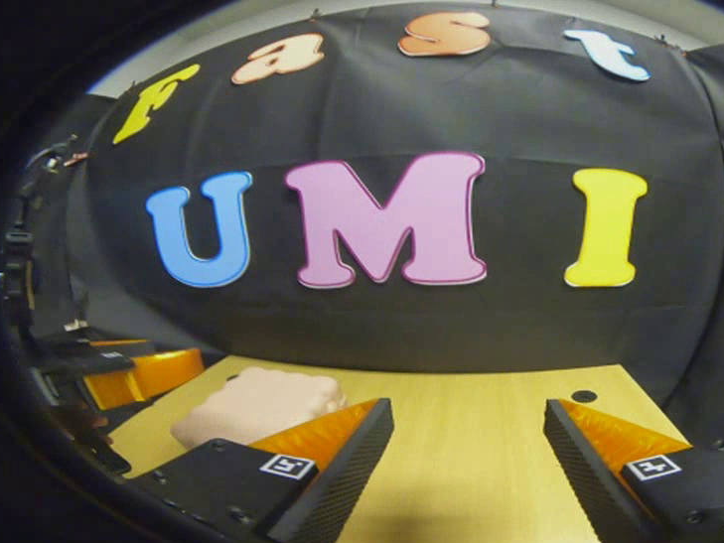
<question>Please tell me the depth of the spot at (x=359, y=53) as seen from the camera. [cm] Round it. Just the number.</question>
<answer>56</answer>
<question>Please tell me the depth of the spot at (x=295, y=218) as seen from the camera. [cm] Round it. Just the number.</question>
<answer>64</answer>
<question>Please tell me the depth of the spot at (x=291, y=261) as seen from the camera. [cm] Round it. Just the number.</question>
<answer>67</answer>
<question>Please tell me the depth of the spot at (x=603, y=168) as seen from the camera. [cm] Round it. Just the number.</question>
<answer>46</answer>
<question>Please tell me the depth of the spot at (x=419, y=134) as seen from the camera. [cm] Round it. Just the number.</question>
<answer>55</answer>
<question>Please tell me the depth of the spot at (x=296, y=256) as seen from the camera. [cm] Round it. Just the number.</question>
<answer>66</answer>
